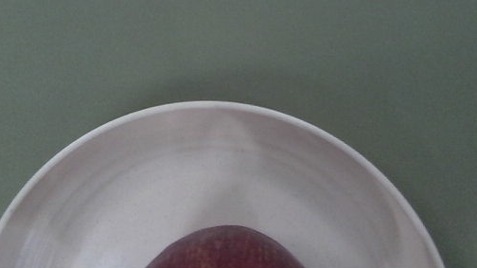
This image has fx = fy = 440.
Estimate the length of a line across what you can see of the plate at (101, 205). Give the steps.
Real size ≈ 16.9 cm
Edge pixels: (7, 209), (411, 209)
Size in the image = 411 - 7 = 404 px
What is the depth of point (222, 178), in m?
0.205
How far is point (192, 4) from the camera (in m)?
0.217
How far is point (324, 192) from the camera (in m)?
0.197
